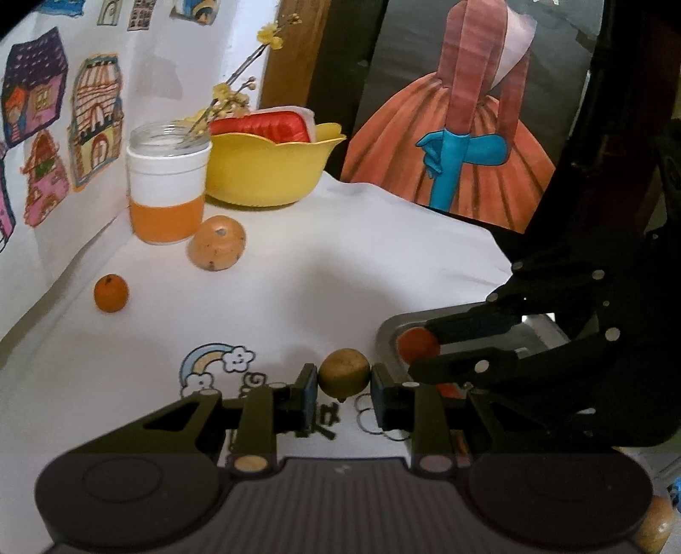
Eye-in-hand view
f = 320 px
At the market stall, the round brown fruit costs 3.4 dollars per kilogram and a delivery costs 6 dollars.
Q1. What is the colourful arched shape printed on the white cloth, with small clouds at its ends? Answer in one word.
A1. Rainbow

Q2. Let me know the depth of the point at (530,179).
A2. 73.7 centimetres

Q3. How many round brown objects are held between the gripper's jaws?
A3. One

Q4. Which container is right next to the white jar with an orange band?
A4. The yellow bowl

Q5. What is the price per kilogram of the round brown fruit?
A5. The round brown fruit costs 3.4 dollars per kilogram.

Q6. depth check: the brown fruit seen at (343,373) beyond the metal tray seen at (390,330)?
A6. No

